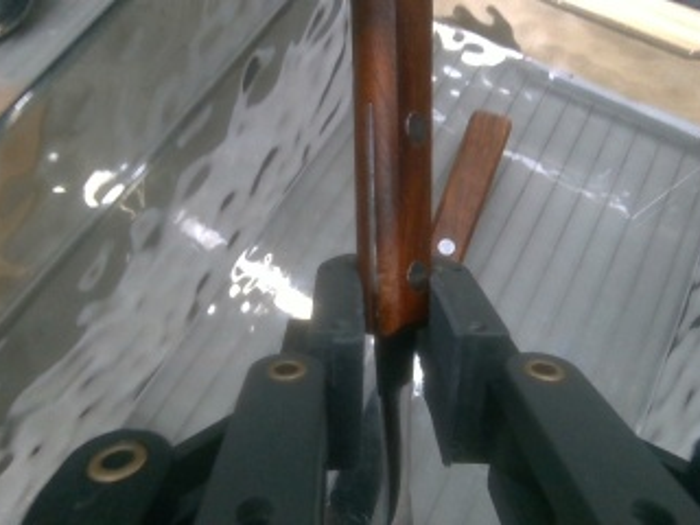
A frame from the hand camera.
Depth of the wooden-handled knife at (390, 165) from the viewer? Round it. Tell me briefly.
Roughly 8 cm from the viewpoint.
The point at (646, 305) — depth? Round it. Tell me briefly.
I'd estimate 17 cm.
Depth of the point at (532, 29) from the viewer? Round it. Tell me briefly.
I'd say 20 cm.
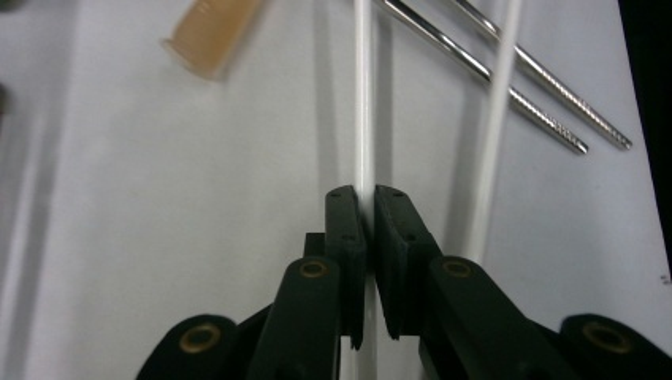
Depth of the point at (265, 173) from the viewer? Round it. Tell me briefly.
Roughly 13 cm from the viewpoint.
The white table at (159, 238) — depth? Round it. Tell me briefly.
I'd estimate 13 cm.
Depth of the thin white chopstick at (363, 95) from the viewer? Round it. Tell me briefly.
I'd say 13 cm.
